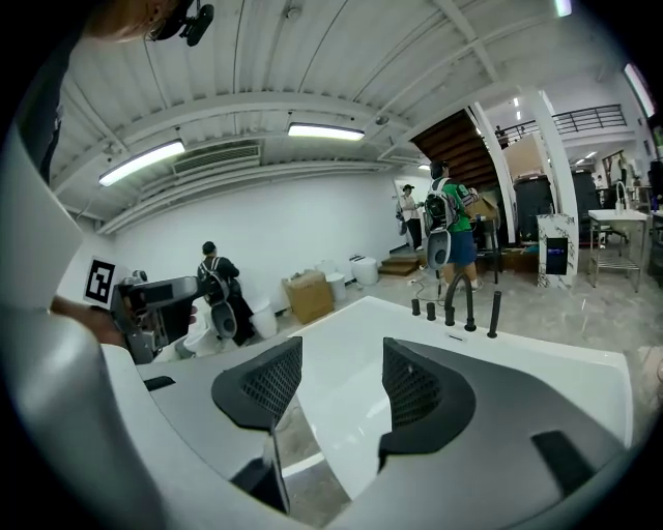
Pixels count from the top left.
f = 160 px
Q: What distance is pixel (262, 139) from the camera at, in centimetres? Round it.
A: about 185 cm
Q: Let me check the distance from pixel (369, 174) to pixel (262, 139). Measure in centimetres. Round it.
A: about 274 cm
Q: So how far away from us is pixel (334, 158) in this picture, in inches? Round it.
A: about 123 in
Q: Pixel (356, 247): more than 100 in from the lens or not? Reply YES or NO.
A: YES
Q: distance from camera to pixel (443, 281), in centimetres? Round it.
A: about 227 cm
